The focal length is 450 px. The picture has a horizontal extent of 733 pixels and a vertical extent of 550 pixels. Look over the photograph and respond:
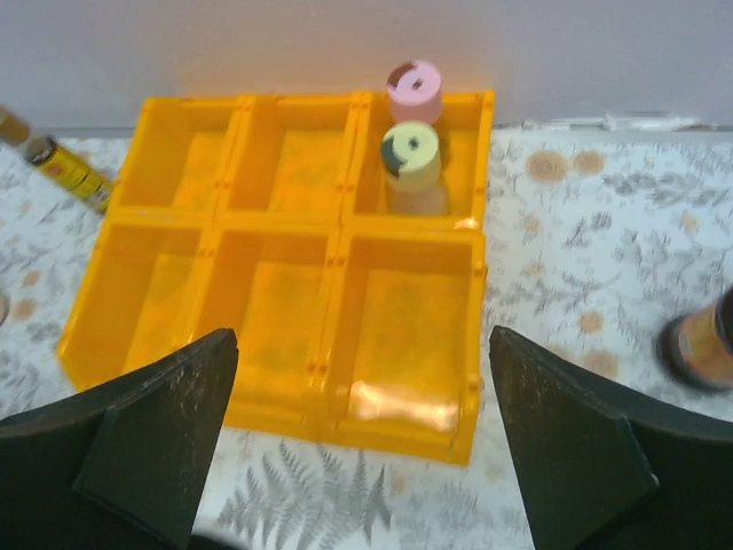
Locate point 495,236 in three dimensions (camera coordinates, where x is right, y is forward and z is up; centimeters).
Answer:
(12.5, 43.9, 4.2)

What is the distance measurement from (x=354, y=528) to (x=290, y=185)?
0.346 m

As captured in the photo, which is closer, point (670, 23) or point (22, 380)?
point (670, 23)

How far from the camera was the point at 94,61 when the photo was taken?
1.675ft

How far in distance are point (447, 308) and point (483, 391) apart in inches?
3.18

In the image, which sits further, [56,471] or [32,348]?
[32,348]

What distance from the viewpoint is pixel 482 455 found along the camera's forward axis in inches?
14.82

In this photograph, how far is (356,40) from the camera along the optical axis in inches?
17.23

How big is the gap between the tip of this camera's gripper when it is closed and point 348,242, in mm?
235

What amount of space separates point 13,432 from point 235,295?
1.237 feet

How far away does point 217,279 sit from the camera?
0.402 m

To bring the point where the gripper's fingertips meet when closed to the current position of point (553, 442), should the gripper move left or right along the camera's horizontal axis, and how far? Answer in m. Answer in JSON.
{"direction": "right", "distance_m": 0.042}

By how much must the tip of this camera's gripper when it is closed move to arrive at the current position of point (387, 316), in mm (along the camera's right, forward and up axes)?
(21, 280, -16)

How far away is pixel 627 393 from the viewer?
0.293 feet

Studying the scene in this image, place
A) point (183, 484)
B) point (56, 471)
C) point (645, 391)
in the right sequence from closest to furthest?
point (56, 471)
point (183, 484)
point (645, 391)

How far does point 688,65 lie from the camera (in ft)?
1.332

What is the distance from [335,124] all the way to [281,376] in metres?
0.282

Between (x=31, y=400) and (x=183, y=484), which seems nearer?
(x=183, y=484)

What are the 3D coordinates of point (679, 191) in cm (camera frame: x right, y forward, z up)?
(29.5, 42.0, 8.3)

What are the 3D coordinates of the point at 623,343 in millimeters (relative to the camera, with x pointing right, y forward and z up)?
(221, 384, -54)

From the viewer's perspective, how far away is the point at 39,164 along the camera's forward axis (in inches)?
17.61

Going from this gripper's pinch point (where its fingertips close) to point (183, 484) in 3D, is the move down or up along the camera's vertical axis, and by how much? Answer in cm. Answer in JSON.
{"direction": "down", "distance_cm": 2.9}

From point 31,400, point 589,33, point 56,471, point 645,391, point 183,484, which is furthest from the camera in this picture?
point 31,400

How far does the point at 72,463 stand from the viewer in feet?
0.221

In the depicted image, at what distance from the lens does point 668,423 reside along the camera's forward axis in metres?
0.071

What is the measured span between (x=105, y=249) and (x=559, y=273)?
1.409 feet
